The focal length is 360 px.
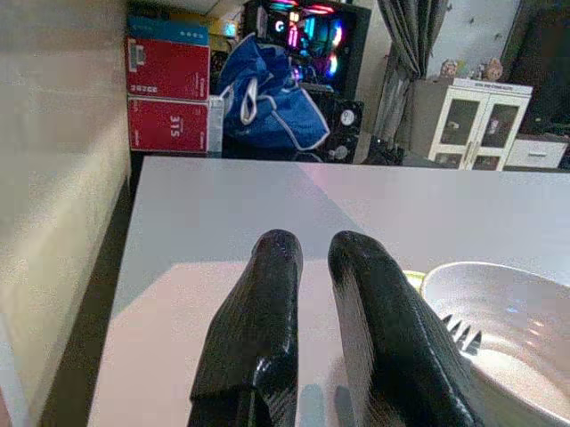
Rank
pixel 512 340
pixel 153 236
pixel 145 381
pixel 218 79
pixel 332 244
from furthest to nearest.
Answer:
pixel 218 79 → pixel 153 236 → pixel 512 340 → pixel 145 381 → pixel 332 244

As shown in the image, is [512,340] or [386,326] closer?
[386,326]

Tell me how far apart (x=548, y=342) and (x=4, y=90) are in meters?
0.409

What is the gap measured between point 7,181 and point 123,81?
50.1 centimetres

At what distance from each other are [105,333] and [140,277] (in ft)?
0.246

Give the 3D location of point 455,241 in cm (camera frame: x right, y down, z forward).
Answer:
(23.2, 3.9, 50.4)

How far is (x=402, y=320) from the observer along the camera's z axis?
6.4cm

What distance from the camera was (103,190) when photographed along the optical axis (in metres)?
0.468

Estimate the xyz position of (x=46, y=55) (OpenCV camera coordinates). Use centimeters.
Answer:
(-18.2, -11.9, 27.1)

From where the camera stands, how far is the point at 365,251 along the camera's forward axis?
0.280 feet

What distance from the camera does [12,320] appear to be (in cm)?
21.1

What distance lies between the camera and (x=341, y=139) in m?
1.110

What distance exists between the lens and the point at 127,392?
234mm

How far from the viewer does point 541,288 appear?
0.295 m

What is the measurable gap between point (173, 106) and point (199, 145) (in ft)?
0.303

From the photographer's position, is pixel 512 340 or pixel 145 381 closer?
pixel 145 381

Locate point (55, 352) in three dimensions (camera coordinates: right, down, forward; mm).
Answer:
(-180, 108, 280)

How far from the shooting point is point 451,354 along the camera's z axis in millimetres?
61

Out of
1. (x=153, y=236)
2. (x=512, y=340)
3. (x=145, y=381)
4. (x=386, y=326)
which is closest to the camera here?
(x=386, y=326)

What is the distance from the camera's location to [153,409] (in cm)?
22.6

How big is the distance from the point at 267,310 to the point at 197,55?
2.376 ft

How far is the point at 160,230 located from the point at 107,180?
0.133 m

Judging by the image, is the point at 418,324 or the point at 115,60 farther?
the point at 115,60
